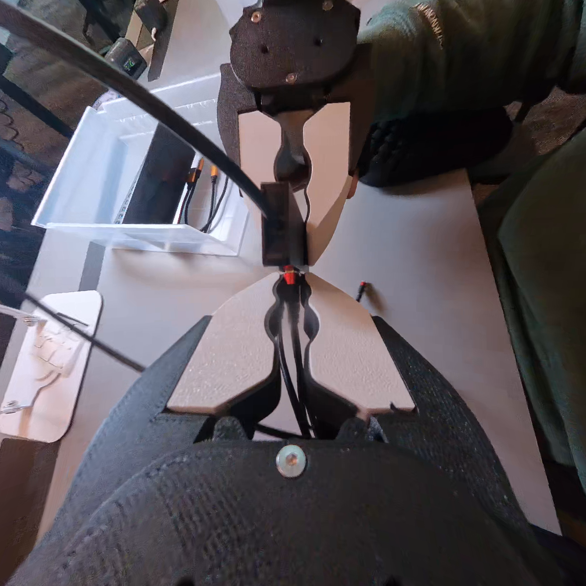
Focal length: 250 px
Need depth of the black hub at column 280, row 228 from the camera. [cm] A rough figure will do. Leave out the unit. 10
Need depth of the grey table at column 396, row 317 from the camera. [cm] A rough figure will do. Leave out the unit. 26
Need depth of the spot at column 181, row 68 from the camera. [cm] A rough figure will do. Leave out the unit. 59
